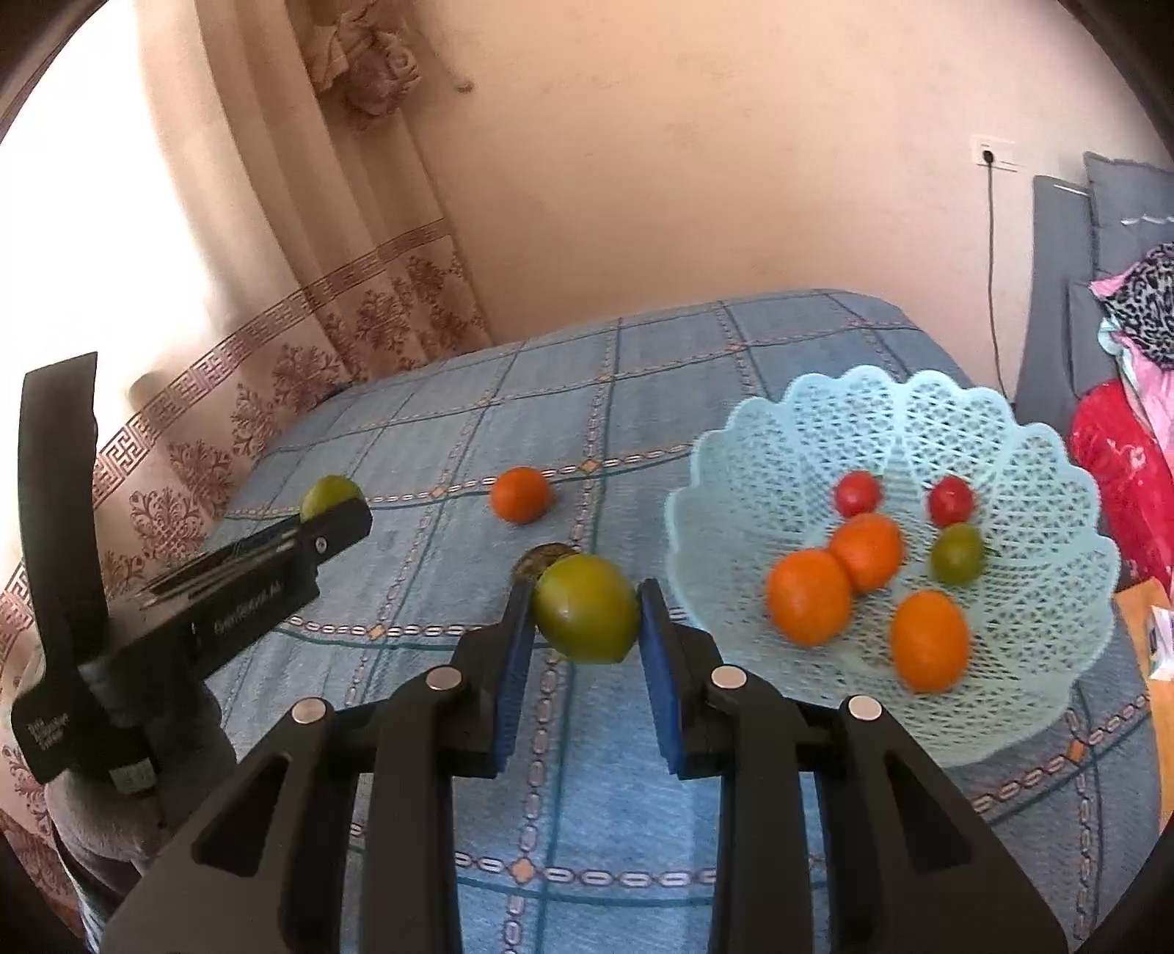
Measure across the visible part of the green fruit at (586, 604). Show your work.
Actual size ≈ 2.8 cm
Edge pixels: (586, 555), (586, 662)
Size in pixels = 662 − 555 = 107 px
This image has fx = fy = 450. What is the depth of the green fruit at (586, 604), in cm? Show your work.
Depth = focal length × actual size / size in pixels = 450 × 2.8 / 107 = 11.8 cm
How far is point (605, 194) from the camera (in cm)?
93.8
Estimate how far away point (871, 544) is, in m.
0.16
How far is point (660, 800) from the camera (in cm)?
14.9
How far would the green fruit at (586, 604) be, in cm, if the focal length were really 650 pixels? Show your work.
Depth = focal length × actual size / size in pixels = 650 × 2.8 / 107 = 17.0 cm
